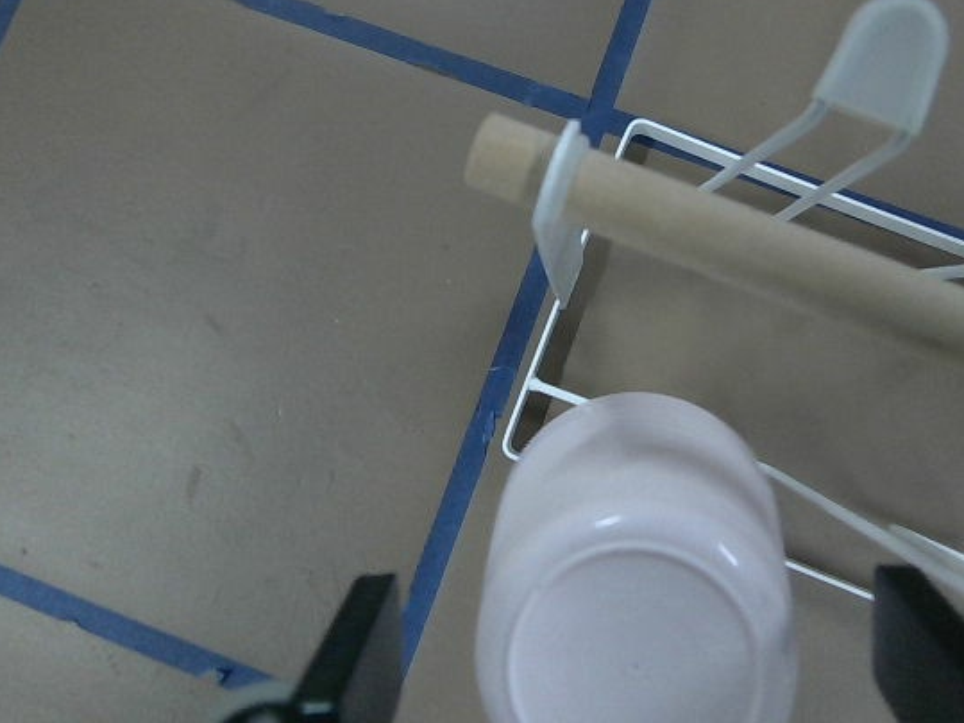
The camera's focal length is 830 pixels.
Input: how far is the rack @ column 880, row 61 away from the gripper tips
(in centimeters)
Output: About 11.1 cm.
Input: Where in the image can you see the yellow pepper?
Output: I can't tell, because I don't see any yellow pepper.
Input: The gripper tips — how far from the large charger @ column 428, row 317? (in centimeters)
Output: I can't find the large charger in this picture.
